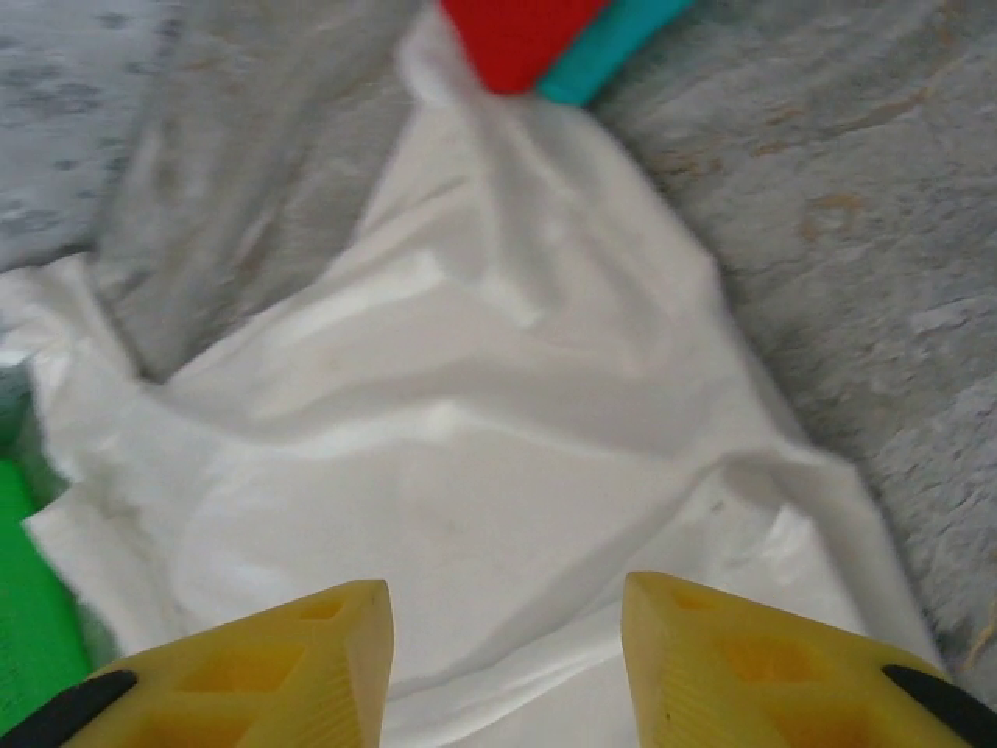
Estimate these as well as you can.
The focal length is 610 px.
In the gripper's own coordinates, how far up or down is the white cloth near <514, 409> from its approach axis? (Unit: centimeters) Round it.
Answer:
down 4 cm
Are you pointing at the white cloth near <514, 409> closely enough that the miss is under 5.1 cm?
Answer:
yes
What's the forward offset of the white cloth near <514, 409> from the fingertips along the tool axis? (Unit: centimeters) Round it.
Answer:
13 cm
